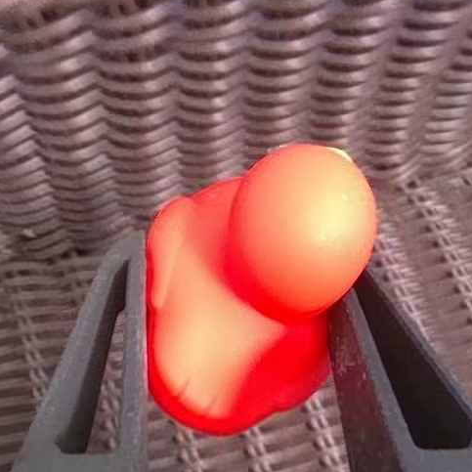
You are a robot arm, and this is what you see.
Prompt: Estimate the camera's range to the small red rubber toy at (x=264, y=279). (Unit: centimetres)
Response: 9.4 centimeters

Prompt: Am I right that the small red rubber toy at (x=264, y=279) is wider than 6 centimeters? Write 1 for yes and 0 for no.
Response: 0

